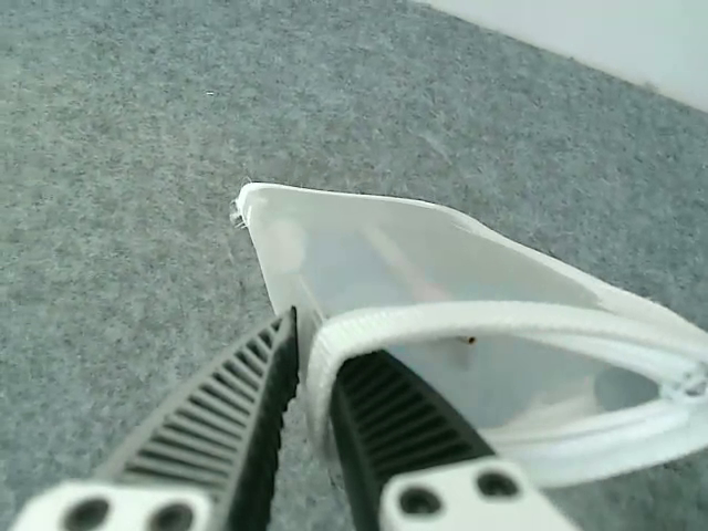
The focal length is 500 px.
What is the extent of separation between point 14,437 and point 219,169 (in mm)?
193

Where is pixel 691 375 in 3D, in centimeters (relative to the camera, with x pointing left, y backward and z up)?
(-8.5, -12.6, -2.6)

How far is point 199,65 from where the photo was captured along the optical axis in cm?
37.5

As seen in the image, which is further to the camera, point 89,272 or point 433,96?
point 433,96

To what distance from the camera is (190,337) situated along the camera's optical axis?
0.286m

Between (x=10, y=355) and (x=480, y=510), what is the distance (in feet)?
0.916

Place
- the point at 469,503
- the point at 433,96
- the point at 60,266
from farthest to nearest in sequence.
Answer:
1. the point at 433,96
2. the point at 60,266
3. the point at 469,503

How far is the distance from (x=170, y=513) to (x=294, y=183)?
29.1cm

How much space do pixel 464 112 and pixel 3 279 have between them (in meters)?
0.338

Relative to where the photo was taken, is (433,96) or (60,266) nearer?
(60,266)

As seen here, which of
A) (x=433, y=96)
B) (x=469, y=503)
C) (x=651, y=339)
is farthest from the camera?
(x=433, y=96)

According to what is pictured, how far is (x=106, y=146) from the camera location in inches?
13.10

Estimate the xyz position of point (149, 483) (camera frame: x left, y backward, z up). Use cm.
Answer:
(3.2, -7.8, -3.3)

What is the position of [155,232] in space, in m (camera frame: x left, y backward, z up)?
(0.123, -0.311, 0.024)

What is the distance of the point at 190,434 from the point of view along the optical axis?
0.297 feet

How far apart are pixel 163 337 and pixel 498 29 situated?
1.300ft

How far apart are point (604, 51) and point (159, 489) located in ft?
1.659

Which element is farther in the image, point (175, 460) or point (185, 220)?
point (185, 220)

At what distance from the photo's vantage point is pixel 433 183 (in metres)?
0.368

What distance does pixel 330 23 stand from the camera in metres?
0.416

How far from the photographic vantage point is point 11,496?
0.237 metres

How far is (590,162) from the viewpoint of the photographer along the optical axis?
40.3 cm

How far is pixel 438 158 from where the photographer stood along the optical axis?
37.9 centimetres
